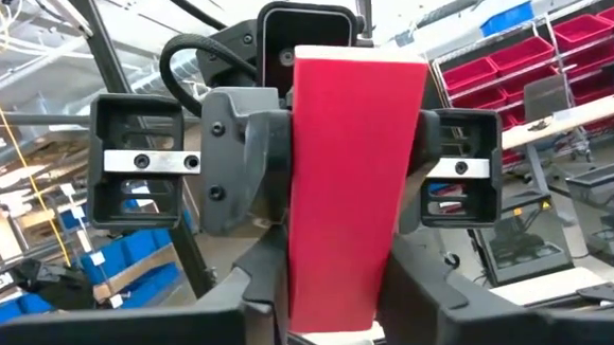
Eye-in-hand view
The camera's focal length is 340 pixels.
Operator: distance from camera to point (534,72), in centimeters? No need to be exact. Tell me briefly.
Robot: The distance from the camera to point (534,72) is 381 centimeters.
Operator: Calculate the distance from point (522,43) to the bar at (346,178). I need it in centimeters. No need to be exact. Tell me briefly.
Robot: Point (522,43) and the bar at (346,178) sit about 479 centimeters from each other.
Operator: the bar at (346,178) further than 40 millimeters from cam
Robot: yes
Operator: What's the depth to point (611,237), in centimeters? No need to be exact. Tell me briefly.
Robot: Point (611,237) has a depth from the camera of 209 centimeters.
